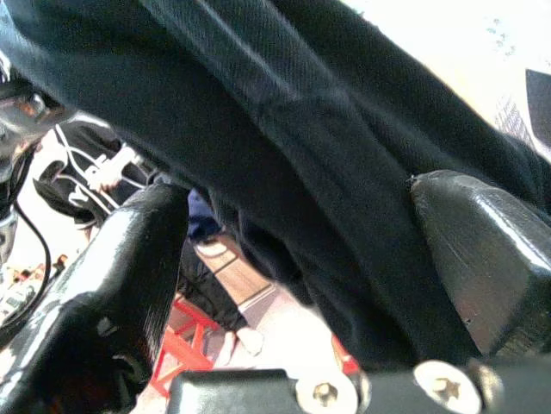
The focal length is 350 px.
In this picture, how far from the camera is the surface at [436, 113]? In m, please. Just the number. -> 0.112
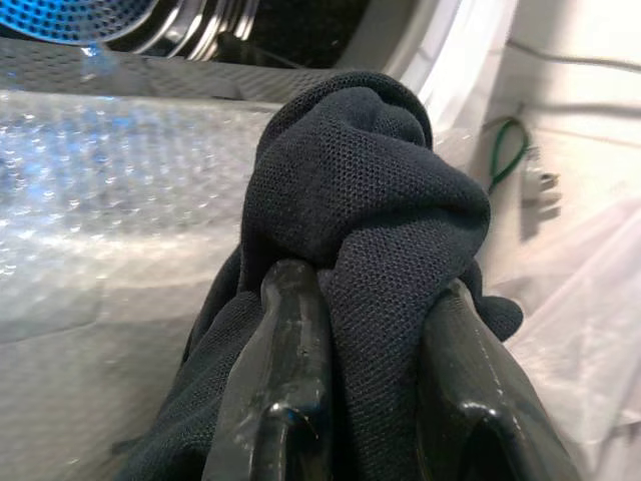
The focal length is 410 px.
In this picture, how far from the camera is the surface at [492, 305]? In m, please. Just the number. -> 0.096
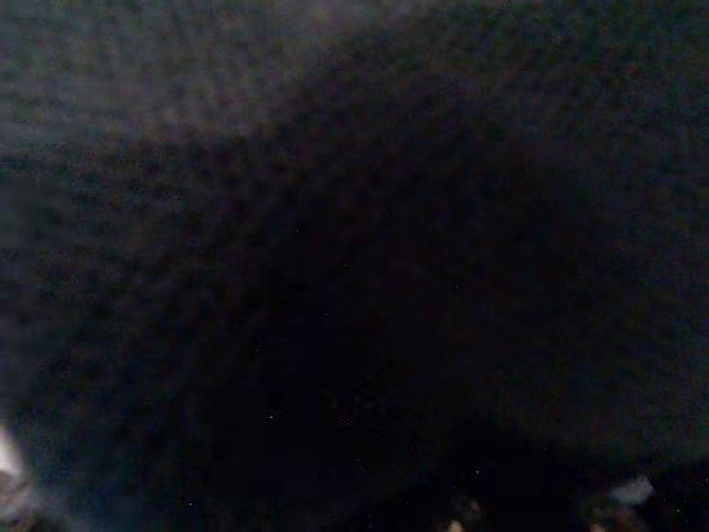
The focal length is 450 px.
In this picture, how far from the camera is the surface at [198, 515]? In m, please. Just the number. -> 0.064
